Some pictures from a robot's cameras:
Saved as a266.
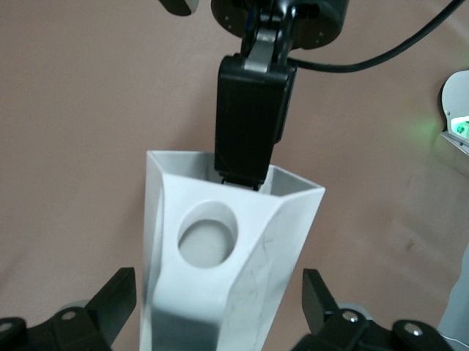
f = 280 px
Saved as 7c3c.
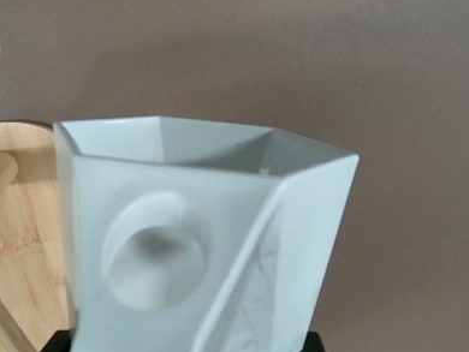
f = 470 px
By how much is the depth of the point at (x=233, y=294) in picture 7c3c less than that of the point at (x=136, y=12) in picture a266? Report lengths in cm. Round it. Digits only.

38

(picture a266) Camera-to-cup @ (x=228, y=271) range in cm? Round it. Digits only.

13

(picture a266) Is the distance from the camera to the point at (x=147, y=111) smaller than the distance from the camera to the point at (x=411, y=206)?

Yes.

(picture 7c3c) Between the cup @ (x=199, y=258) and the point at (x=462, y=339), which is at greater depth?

point at (x=462, y=339)

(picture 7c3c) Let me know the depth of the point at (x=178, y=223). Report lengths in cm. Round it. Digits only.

13

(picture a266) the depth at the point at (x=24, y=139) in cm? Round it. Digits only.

47

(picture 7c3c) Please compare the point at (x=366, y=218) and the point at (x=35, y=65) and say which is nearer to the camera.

point at (x=35, y=65)

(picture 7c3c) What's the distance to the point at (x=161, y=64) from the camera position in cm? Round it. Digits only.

35

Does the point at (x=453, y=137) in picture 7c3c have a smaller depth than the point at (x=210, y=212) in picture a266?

No.

